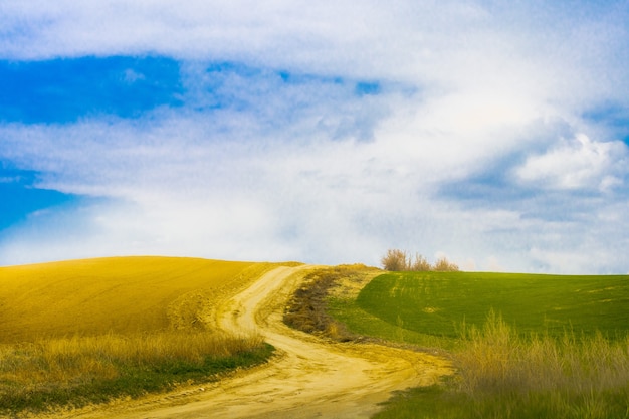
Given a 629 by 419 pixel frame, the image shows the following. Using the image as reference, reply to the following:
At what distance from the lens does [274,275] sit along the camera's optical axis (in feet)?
152

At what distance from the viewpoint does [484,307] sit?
3369 centimetres

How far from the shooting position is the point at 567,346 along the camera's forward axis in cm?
1433

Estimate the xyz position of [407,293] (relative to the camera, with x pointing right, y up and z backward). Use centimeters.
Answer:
(712, -647, -4112)

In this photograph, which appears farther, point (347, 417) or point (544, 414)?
point (347, 417)

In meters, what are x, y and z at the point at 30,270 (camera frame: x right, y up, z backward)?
(-25.25, -5.45, -47.75)

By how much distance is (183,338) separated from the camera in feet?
67.3

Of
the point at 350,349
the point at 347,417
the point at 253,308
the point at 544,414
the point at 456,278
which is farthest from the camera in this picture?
the point at 456,278

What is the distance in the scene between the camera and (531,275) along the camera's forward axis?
161ft

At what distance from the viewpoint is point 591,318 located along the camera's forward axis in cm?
2694

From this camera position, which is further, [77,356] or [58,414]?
[77,356]

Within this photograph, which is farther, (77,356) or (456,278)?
(456,278)

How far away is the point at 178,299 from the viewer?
37219 millimetres

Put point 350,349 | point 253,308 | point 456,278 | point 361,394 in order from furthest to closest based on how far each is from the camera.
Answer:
point 456,278 → point 253,308 → point 350,349 → point 361,394

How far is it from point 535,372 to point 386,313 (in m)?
22.2

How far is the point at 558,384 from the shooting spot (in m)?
11.3

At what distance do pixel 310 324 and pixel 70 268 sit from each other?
28.8m

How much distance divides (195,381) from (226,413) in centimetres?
421

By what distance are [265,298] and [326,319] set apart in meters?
7.05

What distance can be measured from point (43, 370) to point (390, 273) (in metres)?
40.4

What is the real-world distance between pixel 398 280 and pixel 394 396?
112 feet

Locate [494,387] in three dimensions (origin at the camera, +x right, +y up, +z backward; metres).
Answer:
(3.92, -3.86, -11.66)

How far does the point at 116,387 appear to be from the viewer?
571 inches
